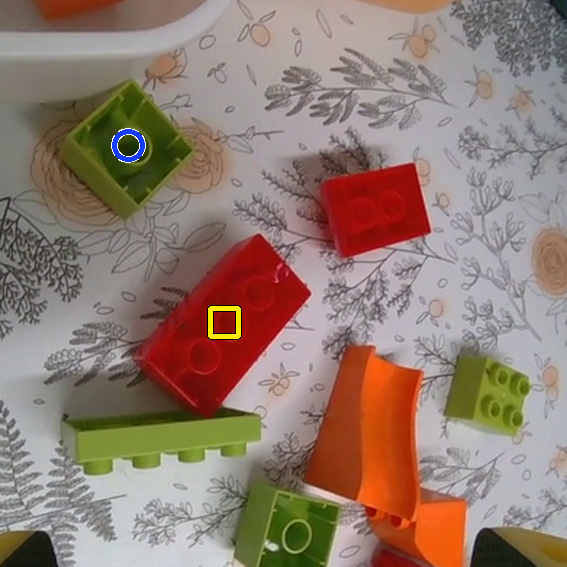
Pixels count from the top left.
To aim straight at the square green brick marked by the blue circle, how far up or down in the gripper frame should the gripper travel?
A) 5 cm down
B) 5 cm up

B

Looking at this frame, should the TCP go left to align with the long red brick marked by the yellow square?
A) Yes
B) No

A

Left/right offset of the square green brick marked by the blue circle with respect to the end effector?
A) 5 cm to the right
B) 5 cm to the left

B

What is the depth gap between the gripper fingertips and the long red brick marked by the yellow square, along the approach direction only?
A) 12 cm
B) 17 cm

A

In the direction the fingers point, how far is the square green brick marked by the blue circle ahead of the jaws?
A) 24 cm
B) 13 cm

B

